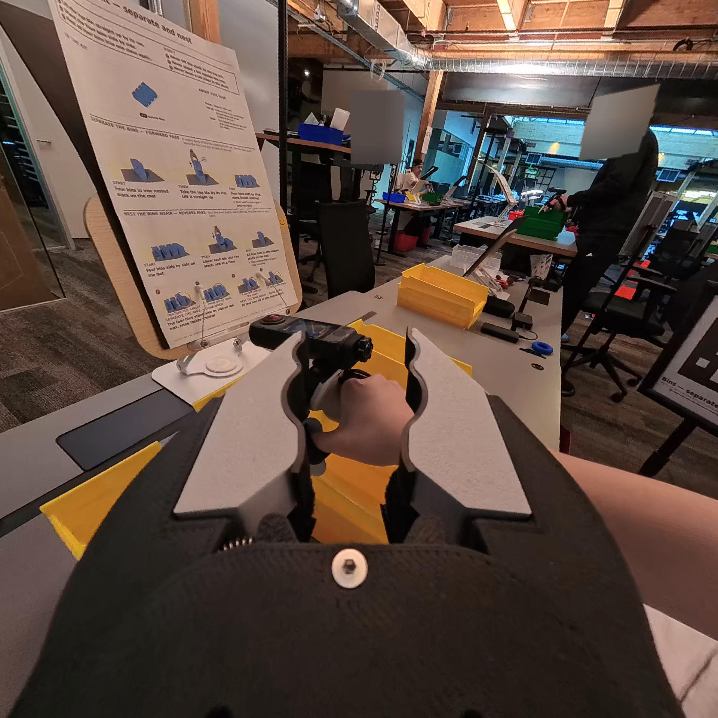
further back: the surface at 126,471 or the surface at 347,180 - the surface at 347,180
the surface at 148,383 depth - 582 millimetres
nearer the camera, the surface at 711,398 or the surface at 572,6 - the surface at 711,398
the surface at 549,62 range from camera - 4338 millimetres
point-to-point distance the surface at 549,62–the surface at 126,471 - 6658 millimetres
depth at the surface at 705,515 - 192 millimetres
